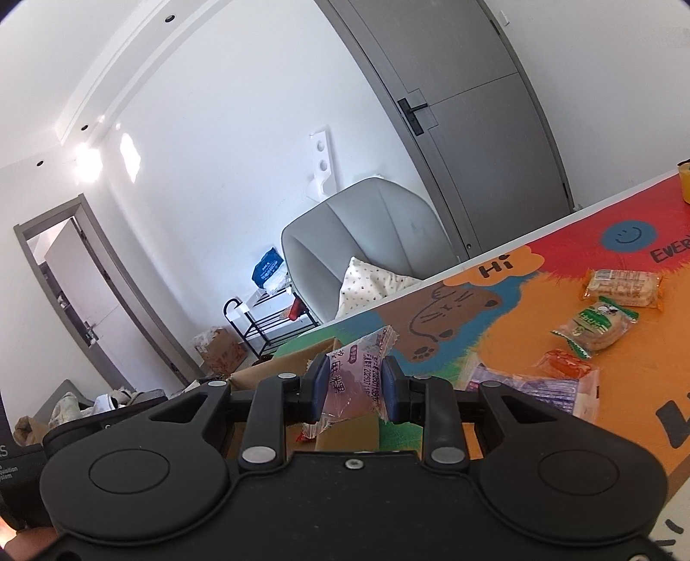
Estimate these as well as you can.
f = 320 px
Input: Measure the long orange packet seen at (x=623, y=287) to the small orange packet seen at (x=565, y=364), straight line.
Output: 11.4 centimeters
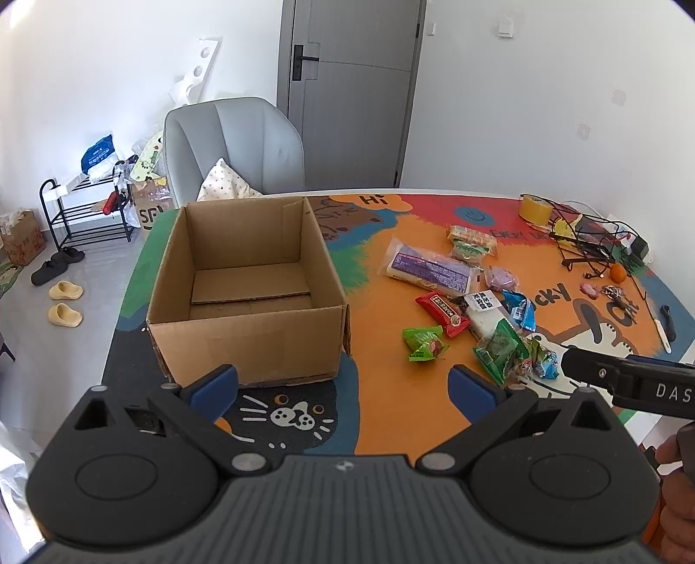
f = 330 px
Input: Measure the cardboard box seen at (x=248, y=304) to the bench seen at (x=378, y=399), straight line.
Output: 17.8 centimeters
